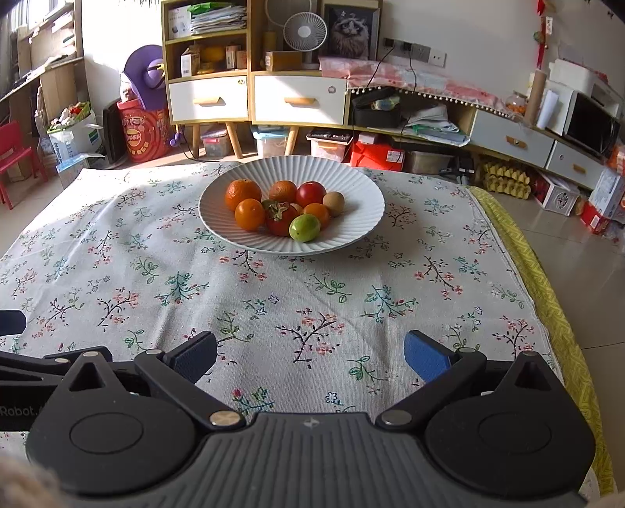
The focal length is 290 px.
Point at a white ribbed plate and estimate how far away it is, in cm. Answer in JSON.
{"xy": [363, 191], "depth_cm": 34.7}
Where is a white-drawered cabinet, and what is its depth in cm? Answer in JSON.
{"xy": [253, 98], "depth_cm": 101.2}
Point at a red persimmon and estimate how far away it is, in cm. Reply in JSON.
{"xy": [281, 219], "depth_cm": 28.8}
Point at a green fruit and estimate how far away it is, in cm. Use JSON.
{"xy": [304, 228], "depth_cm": 27.9}
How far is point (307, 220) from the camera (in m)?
0.280
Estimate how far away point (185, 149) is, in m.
1.267
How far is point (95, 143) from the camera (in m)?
1.222
